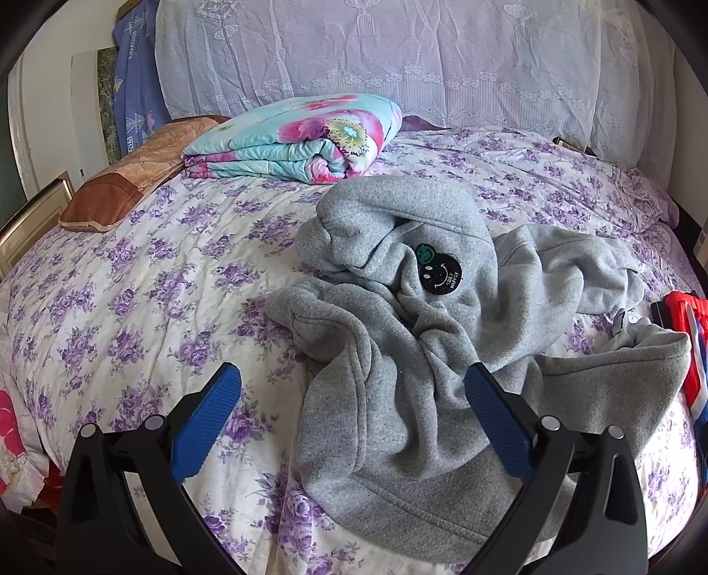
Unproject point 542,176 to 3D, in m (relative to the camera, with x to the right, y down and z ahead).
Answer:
(0.470, -0.283, 0.507)

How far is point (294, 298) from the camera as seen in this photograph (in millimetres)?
199

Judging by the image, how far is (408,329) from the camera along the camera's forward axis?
0.206 metres

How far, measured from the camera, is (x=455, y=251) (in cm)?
22.4

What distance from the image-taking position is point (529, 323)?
0.600 feet

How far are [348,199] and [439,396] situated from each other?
0.164 metres

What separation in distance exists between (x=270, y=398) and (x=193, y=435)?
12.7cm

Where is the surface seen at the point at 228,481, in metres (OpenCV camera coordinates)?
(-0.086, 0.133, 0.142)

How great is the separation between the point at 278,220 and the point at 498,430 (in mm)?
365

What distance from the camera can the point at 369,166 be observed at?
1.691 feet

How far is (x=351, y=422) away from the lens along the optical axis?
133 mm

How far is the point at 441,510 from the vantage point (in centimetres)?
12.9

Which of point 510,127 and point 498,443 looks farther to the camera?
point 510,127

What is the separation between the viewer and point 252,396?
0.188 meters

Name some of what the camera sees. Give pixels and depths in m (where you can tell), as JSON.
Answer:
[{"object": "folded floral quilt", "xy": [301, 141], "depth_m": 0.433}, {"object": "lace-covered headboard", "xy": [398, 58]}, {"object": "bed", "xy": [132, 283], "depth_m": 0.274}, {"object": "brown pillow", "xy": [128, 176]}]

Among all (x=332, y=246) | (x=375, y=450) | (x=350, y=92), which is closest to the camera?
(x=375, y=450)

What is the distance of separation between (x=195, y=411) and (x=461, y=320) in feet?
0.638

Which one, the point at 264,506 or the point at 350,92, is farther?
the point at 350,92
